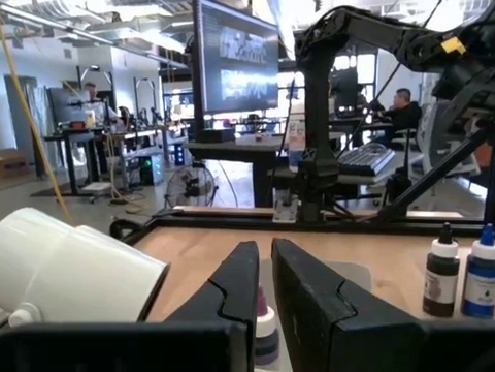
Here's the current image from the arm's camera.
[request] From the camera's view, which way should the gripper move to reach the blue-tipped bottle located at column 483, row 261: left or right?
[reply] Right
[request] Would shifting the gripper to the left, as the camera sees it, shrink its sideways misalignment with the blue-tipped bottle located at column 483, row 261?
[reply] No
